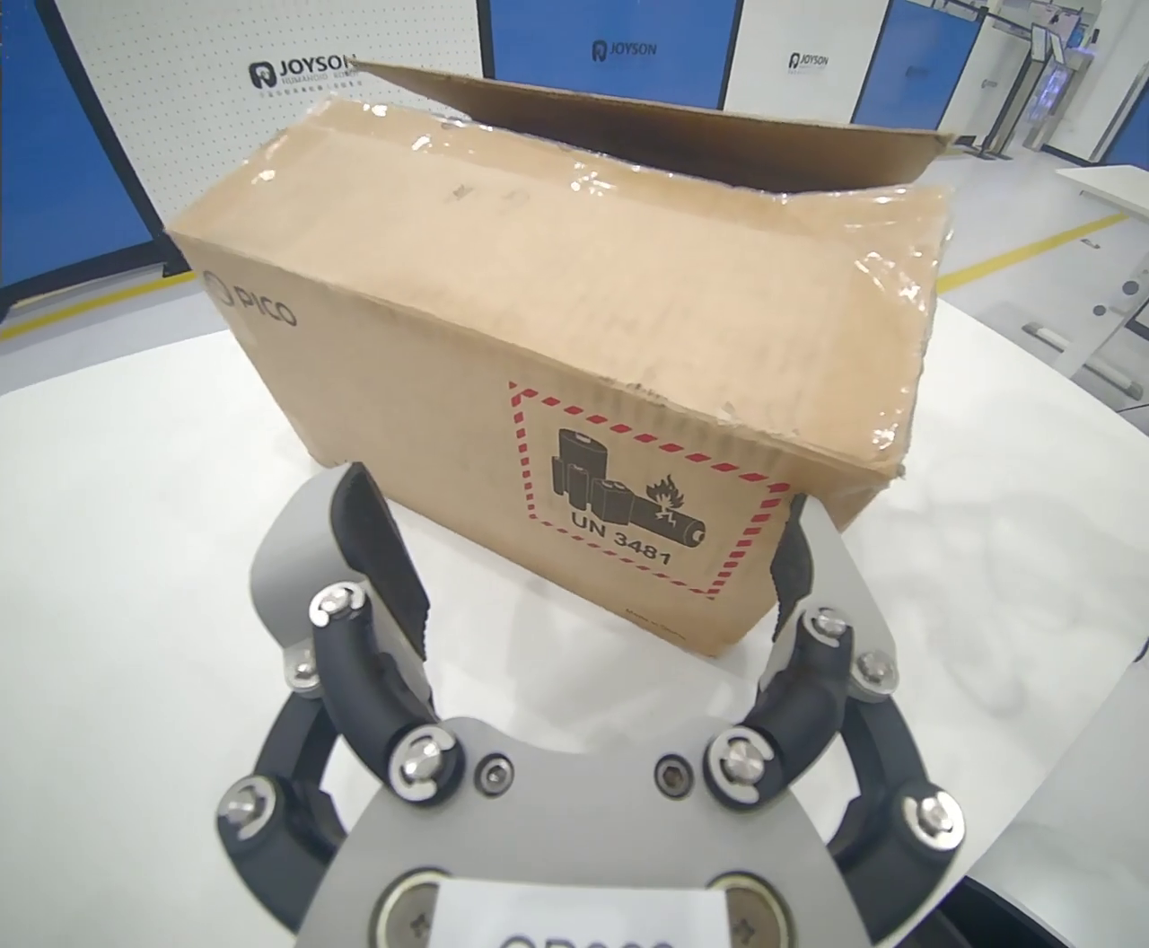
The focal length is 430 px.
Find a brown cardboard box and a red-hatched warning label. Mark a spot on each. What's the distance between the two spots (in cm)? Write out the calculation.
Brown cardboard box: pixel (576, 296), depth ≈ 14.0 cm
Red-hatched warning label: pixel (628, 504), depth ≈ 16.9 cm
Offset across the image ≈ 7.3 cm
Depth offset = 16.9 - 14.0 = 2.9 cm
Distance = √(offset across the image² + depth offset²) = √(7.3² + 2.9²) = 7.9 cm
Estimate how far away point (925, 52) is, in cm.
275.9
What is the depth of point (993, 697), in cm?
22.4
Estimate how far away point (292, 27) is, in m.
1.41
